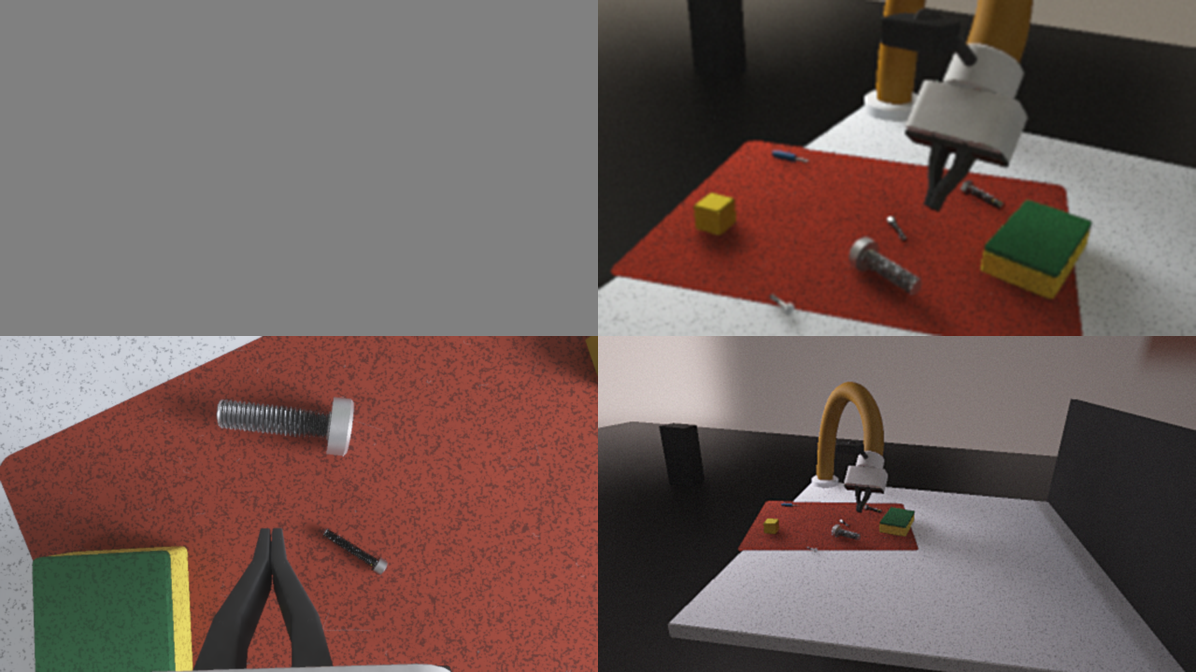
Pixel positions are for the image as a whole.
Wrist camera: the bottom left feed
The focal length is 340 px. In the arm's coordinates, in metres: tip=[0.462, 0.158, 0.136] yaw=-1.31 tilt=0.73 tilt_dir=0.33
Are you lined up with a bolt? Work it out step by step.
Bolt: pixel (358, 552)
Where the gripper would land if lowered vertically: (282, 537)
Error right in the image ≈ 0.043 m
Error up in the image ≈ -0.008 m
Image right, in the arm's axes = (cos(yaw), sin(yaw)) = (cos(-1.31), sin(-1.31)) = (0.258, -0.966)
Image up, in the arm's axes = (-sin(yaw), cos(yaw)) = (0.966, 0.258)
Move = error right × image right + error up × image up = 0.043 × (0.258, -0.966) + (-0.008) × (0.966, 0.258) = (0.003, -0.044) m
New position = tip + move = (0.462, 0.158) + (0.003, -0.044) = (0.465, 0.114) m
Length of the move = √(0.003² + (-0.044)²) = 0.044 m
Lined up (within 0.02 m)? 0.044 ≥ 0.02, so no
